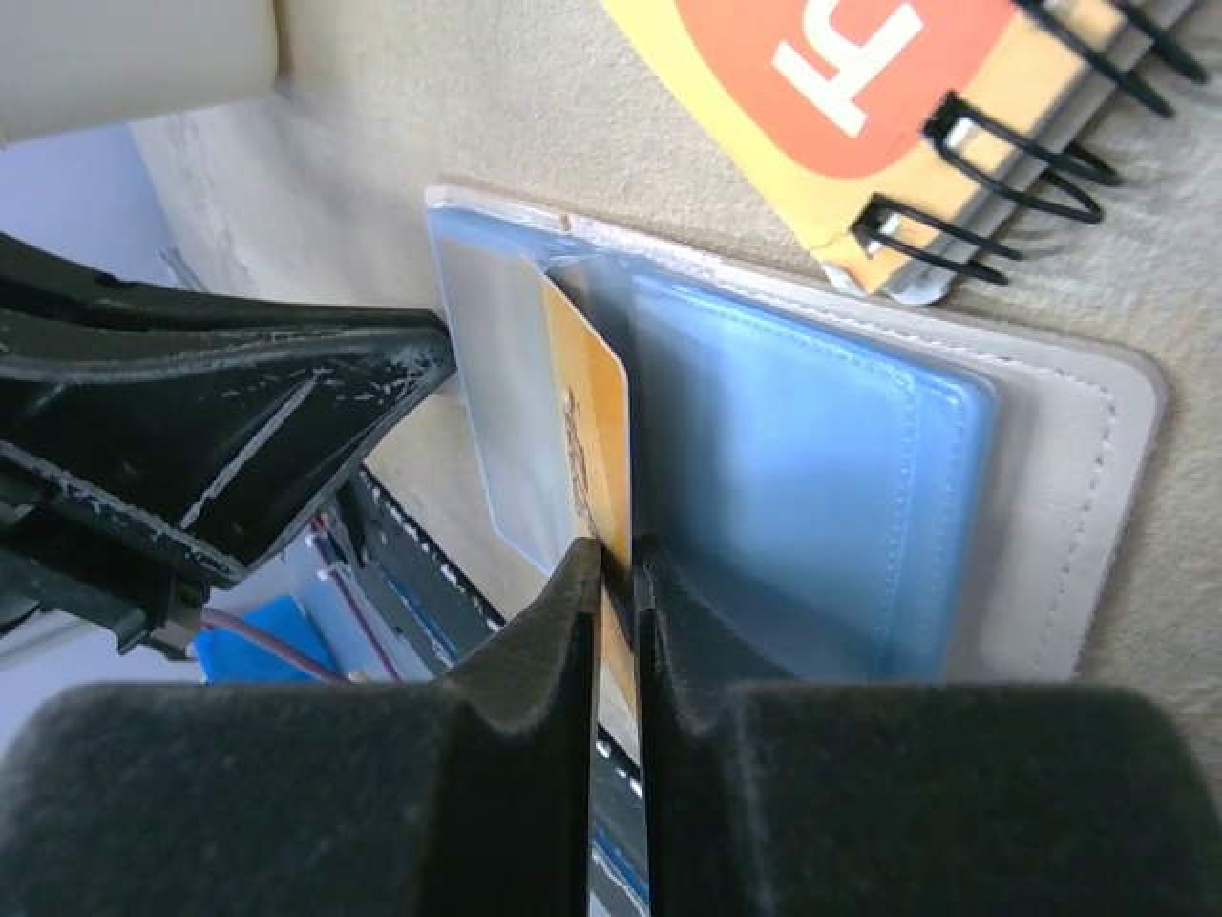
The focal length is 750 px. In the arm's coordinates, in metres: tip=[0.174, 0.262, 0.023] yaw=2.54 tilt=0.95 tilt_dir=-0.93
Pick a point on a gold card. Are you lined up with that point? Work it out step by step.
Gold card: pixel (589, 430)
Where the gripper would land if lowered straight down: (670, 521)
Error right in the picture: about -0.007 m
Error up in the picture: about 0.026 m
Picture right, in the arm's axes = (cos(yaw), sin(yaw)) = (cos(2.54), sin(2.54)) = (-0.824, 0.566)
Picture up, in the arm's axes = (-sin(yaw), cos(yaw)) = (-0.566, -0.824)
Move = error right * picture right + error up * picture up = -0.007 * (-0.824, 0.566) + 0.026 * (-0.566, -0.824) = (-0.009, -0.025) m
New position = tip + move = (0.174, 0.262) + (-0.009, -0.025) = (0.165, 0.237) m
Length of the move = sqrt((-0.009)^2 + (-0.025)^2) = 0.027 m
Lined up (within 0.02 m)? 0.027 >= 0.02, so no
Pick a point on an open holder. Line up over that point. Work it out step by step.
Open holder: pixel (821, 480)
Where the gripper would land if lowered straight down: (670, 521)
Error right in the picture: about 0.038 m
Error up in the picture: about 0.035 m
Picture right, in the arm's axes = (cos(yaw), sin(yaw)) = (cos(2.54), sin(2.54)) = (-0.824, 0.566)
Picture up, in the arm's axes = (-sin(yaw), cos(yaw)) = (-0.566, -0.824)
Move = error right * picture right + error up * picture up = 0.038 * (-0.824, 0.566) + 0.035 * (-0.566, -0.824) = (-0.051, -0.007) m
New position = tip + move = (0.174, 0.262) + (-0.051, -0.007) = (0.123, 0.255) m
Length of the move = sqrt((-0.051)^2 + (-0.007)^2) = 0.051 m
Lined up before the move (within 0.02 m)? 0.051 >= 0.02, so no
